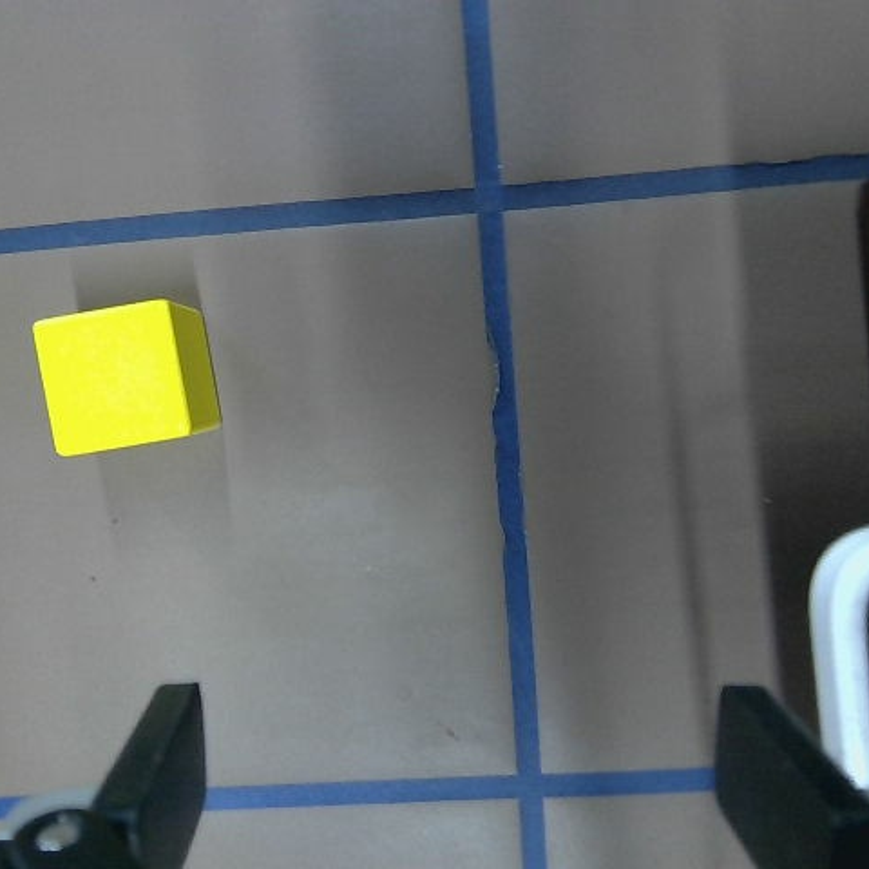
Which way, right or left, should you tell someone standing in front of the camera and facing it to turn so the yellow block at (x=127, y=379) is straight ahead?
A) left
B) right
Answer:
B)
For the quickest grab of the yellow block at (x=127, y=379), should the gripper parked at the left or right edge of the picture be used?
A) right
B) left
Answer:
B)
